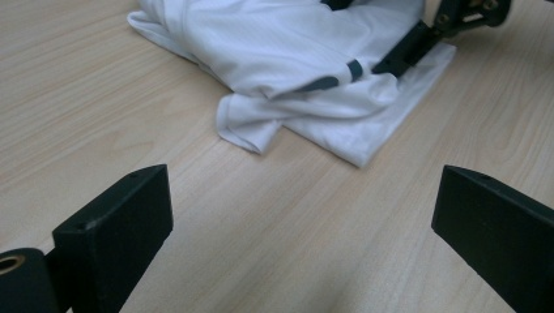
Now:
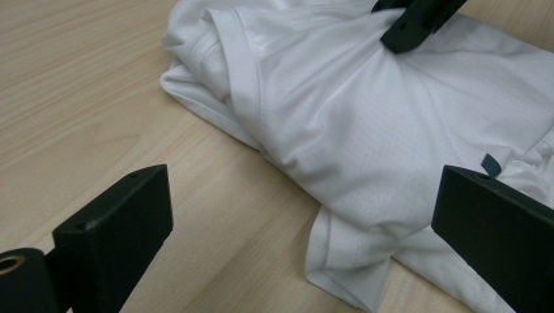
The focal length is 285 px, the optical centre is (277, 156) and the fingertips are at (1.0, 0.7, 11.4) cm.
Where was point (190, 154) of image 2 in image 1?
[200, 159]
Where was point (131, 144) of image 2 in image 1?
[147, 150]
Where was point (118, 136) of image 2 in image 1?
[134, 143]
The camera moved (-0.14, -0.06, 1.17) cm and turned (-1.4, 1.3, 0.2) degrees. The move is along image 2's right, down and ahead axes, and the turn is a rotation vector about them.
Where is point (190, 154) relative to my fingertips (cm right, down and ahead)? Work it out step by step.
In image 1: (200, 159)
Lens distortion: small
Corrected for the turn = (200, 159) rotated by (1.4, -1.3, -0.2) degrees = (193, 152)
Shift in x = 193 - 190 = 3 px, too small to triangulate
Estimated depth ≈ 15.8 cm
Right of the camera = (x - centre x) * depth / focal length = (190 - 277) * 15.8 / 285 = -4.8 cm
Down from the camera = (y - centre y) * depth / focal length = (154 - 156) * 15.8 / 285 = -0.1 cm
From the fingertips = (right, down, depth) - fingertips = (-4.8, -0.1, 15.8) - (1.0, 0.7, 11.4) = (-5.8, -0.8, 4.4) cm
Would closing now pinch that exact spot? no
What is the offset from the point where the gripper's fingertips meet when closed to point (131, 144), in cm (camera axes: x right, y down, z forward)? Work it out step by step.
In image 1: (147, 150)
Lens distortion: small
Corrected for the turn = (147, 150) rotated by (1.4, -1.3, -0.2) degrees = (139, 143)
Shift in x = 139 - 131 = 8 px, too small to triangulate
Estimated depth ≈ 15.8 cm
Right of the camera = (x - centre x) * depth / focal length = (131 - 277) * 15.8 / 285 = -8.1 cm
Down from the camera = (y - centre y) * depth / focal length = (144 - 156) * 15.8 / 285 = -0.7 cm
From the fingertips = (right, down, depth) - fingertips = (-8.1, -0.7, 15.8) - (1.0, 0.7, 11.4) = (-9.1, -1.4, 4.4) cm
Would closing now pinch that exact spot? no
